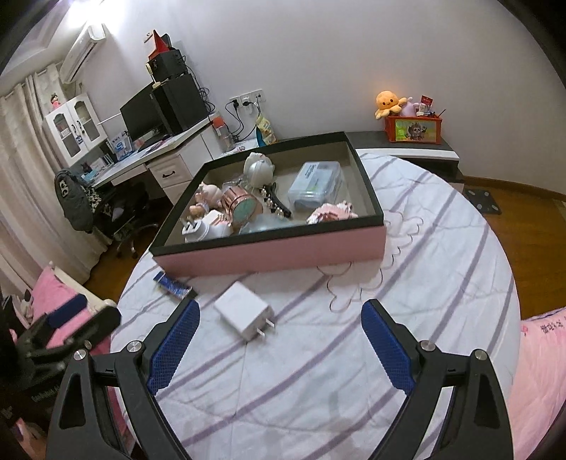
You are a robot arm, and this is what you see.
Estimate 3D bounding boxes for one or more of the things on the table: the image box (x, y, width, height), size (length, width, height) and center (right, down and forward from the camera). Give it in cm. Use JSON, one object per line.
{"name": "white power adapter", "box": [215, 282, 60, 59], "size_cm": [5.4, 3.7, 1.7], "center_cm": [-3.6, 8.0, 20.0]}

